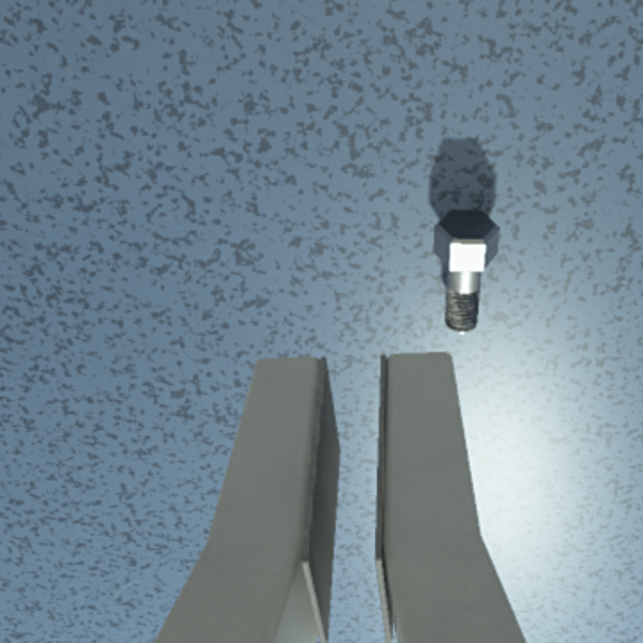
<question>How far do I shift left or right to line up with the bolt? I need it in mm.</question>
<answer>Close to 17mm right.</answer>
<question>How far do I shift left or right to line up with the spot at 109,434? I need it in mm.</question>
<answer>Close to 79mm left.</answer>
<question>Estimate how far from the lens the bolt is. I need it in mm.</question>
<answer>I'd say 199mm.</answer>
